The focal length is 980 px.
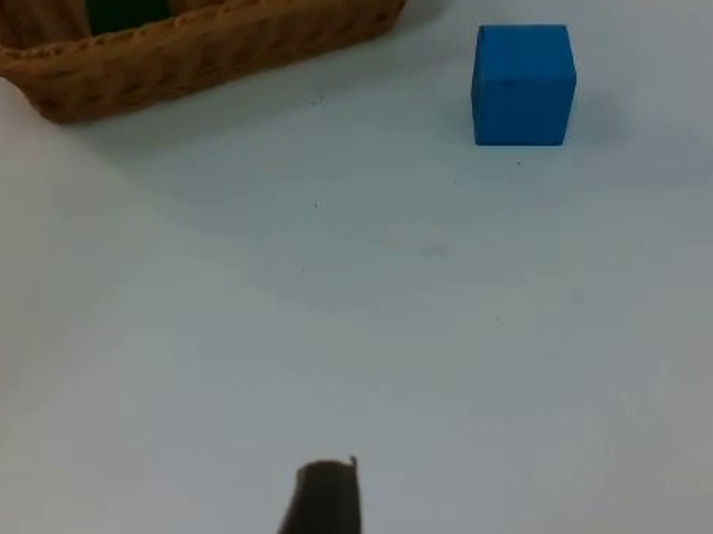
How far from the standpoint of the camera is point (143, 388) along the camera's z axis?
0.458 metres

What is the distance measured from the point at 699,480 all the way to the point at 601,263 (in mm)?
124

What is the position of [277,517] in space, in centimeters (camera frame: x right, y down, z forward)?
(-3.4, 10.7, 41.7)

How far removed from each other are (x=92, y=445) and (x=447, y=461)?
6.27 inches

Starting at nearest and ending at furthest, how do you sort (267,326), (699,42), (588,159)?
(267,326) → (588,159) → (699,42)

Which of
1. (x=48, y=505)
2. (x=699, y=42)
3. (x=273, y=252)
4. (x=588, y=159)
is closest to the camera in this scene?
(x=48, y=505)

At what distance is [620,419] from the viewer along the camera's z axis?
1.481 feet

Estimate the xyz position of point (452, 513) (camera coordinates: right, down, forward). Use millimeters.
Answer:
(40, 105, 419)

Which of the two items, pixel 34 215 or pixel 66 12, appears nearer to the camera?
pixel 34 215

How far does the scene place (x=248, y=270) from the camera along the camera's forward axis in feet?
1.662

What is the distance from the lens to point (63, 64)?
0.517 m

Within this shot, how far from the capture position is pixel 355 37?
2.047 ft

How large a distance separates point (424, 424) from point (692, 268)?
0.168m

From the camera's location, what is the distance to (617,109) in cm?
59.1

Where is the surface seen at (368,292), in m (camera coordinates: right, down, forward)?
(0.006, 0.013, 0.498)

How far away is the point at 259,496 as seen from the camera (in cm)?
42.2

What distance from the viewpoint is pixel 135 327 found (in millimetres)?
481

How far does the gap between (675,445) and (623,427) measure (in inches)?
0.87

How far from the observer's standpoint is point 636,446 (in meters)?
0.442

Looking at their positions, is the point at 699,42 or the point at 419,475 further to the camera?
the point at 699,42

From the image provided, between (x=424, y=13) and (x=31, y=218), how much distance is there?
292mm

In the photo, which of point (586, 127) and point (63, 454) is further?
point (586, 127)

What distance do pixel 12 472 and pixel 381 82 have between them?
1.048 ft
